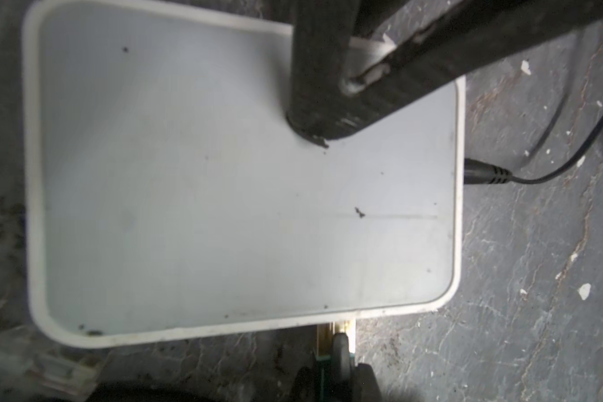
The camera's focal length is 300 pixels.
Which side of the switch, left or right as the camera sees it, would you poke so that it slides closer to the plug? Left.
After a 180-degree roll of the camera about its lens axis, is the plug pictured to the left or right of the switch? Left.
